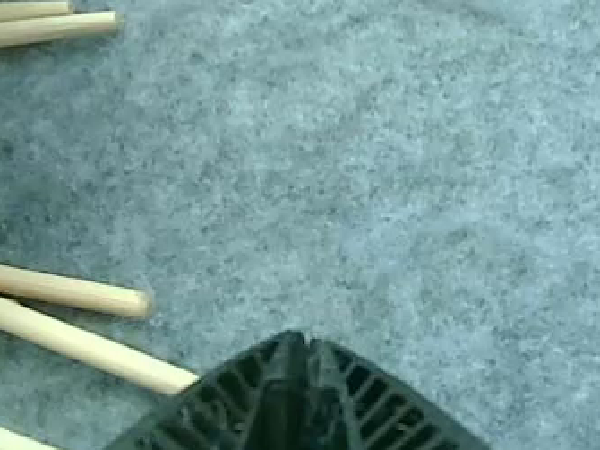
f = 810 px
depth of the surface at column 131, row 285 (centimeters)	17.5
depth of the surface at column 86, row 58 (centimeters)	19.6
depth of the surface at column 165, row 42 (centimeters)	19.5
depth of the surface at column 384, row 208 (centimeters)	17.3
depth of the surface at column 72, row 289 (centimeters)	17.2
